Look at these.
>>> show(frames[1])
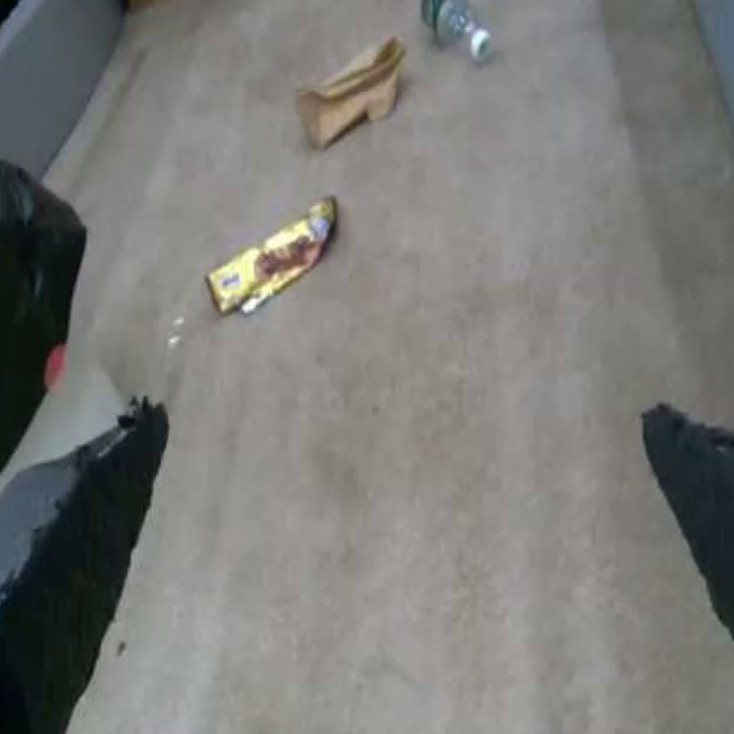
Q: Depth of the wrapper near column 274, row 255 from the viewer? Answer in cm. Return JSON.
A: {"estimate_cm": 81.2}
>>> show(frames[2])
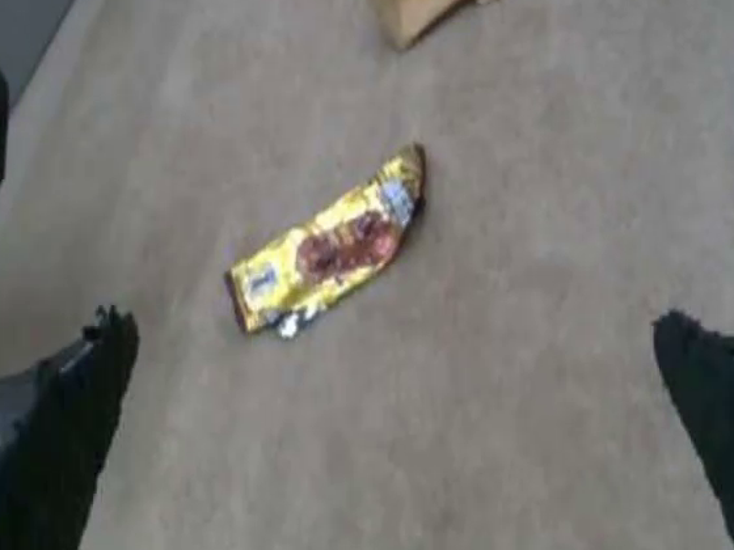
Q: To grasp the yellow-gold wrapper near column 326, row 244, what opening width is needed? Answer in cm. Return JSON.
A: {"estimate_cm": 7.2}
